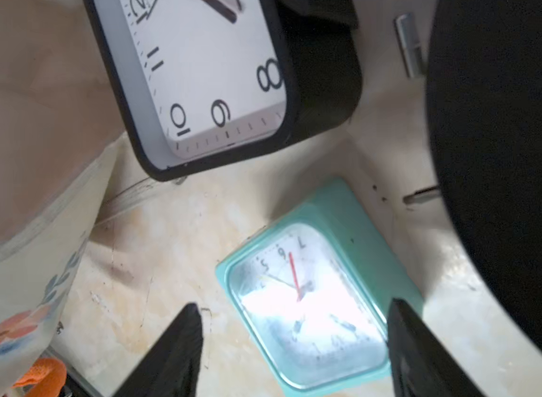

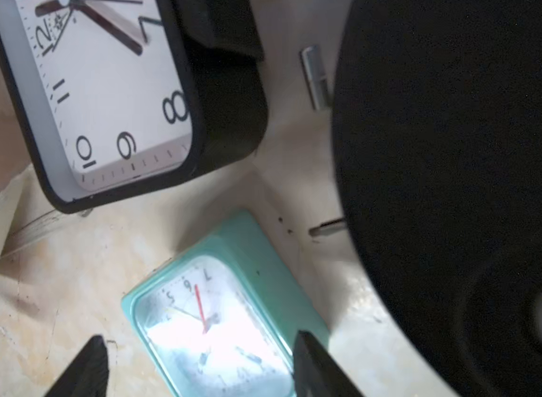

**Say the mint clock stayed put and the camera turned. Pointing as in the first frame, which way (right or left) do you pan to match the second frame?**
right

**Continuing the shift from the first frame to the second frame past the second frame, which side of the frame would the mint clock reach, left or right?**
left

